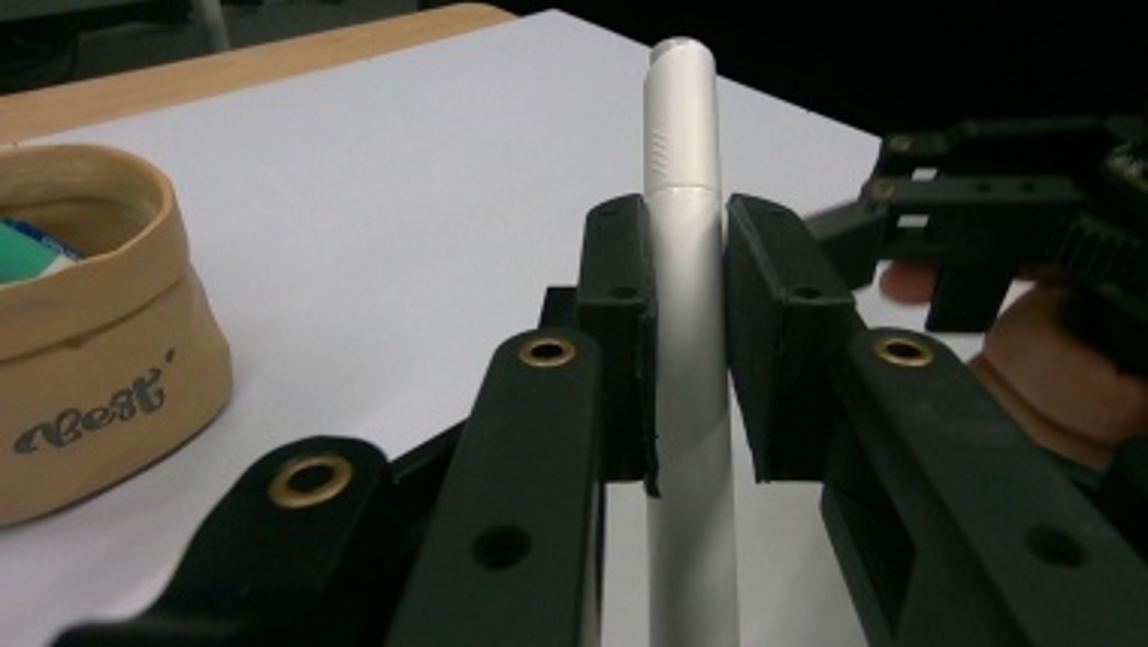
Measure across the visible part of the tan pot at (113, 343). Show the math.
Real span: about 9.7 cm
Edge pixels: (116, 149), (116, 482)
Apparent span = 482 - 149 = 333 px
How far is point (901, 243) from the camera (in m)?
0.16
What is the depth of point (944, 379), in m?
0.07
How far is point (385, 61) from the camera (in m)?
0.45
